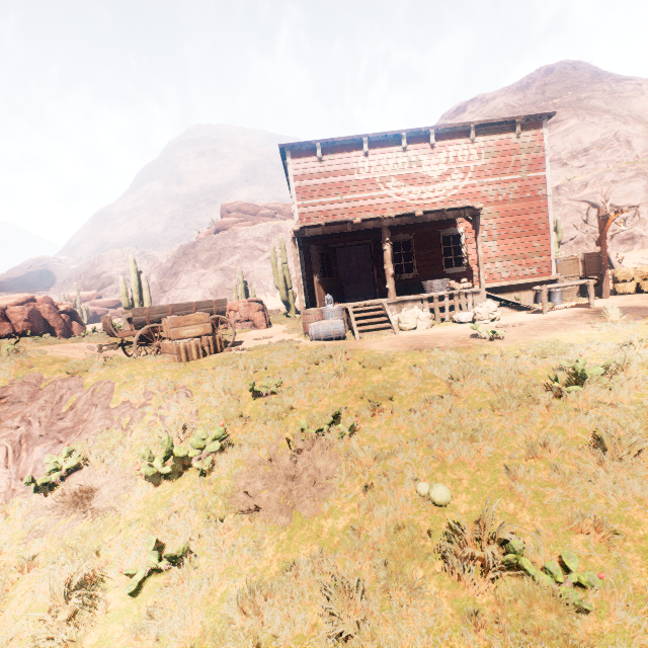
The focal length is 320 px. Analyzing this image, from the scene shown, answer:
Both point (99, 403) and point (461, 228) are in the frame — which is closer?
point (99, 403)

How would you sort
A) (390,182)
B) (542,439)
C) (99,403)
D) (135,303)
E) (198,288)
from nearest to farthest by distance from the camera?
(542,439) < (99,403) < (390,182) < (135,303) < (198,288)

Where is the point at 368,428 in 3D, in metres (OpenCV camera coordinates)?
(0.67, 1.60, 4.94)

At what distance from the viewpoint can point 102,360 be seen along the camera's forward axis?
7.92m

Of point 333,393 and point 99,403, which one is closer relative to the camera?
point 333,393

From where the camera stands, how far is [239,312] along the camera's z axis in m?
15.1

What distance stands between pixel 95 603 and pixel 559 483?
4884mm

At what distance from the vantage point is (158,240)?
79062 mm

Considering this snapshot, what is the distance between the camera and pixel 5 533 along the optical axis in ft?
14.9

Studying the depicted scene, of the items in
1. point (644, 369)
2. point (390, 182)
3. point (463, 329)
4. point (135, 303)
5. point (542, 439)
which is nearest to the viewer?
point (542, 439)

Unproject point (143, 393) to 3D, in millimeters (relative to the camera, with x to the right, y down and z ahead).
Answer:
(-3815, 1464, 6840)

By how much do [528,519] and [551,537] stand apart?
22 cm

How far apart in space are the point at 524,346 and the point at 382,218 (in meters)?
5.86

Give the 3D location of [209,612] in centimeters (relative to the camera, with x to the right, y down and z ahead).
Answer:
(-107, 268, 301)

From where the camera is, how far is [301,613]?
276 cm

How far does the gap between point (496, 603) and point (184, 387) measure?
6261 millimetres

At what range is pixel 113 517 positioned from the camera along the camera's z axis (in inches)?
168

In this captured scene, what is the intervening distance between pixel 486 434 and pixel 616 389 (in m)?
2.02

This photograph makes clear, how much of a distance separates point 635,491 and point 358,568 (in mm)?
2752

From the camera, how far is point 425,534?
325 centimetres

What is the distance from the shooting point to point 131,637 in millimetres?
2834

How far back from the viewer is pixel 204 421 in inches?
230

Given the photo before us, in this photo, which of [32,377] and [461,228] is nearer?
[32,377]
